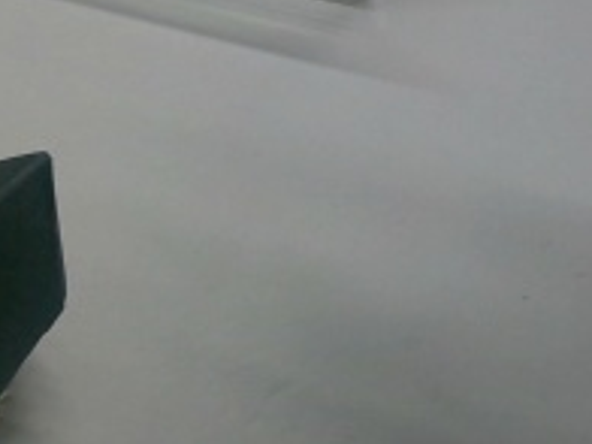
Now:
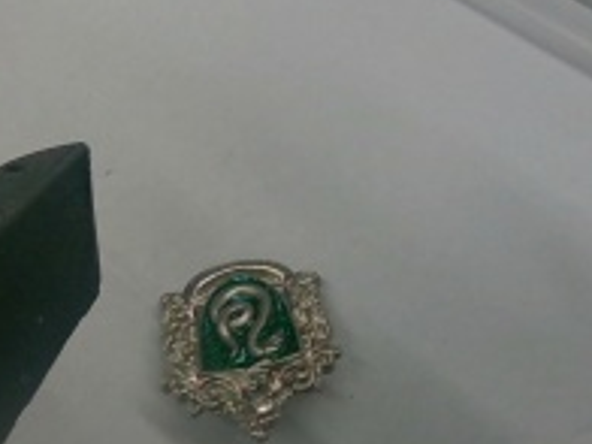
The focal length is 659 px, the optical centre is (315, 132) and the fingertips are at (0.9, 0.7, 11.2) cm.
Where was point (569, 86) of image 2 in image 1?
[252, 65]
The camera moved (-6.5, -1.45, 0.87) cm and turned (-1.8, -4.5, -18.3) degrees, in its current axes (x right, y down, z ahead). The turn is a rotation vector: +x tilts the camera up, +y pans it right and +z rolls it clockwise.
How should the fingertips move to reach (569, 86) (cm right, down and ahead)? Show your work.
Match in image 1: (252, 65)
Lens distortion: small
Without the rotation = (252, 65) rotated by (1.8, 4.5, 18.3) degrees = (330, 36)
Shift in x = 330 - 569 = -239 px
Pixels from centre = 330 - 315 = 15 px
Depth = (focal length * move right - pixels from centre * move ahead) / shift = (659 * (-6.5) - 15 * 0.87) / (-239) = (-4283.5 - 13.05) / (-239) = -4296.55 / (-239) = 18.0 cm
Right of the camera = (x - centre x) * depth / focal length = (569 - 315) * 18.0 / 659 = 6.9 cm
Down from the camera = (y - centre y) * depth / focal length = (86 - 132) * 18.0 / 659 = -1.3 cm
Offset = (right, down, depth) - fingertips = (6.9, -1.3, 18.0) - (0.9, 0.7, 11.2) = (6.0, -2.0, 6.8) cm
Between the fingers? no
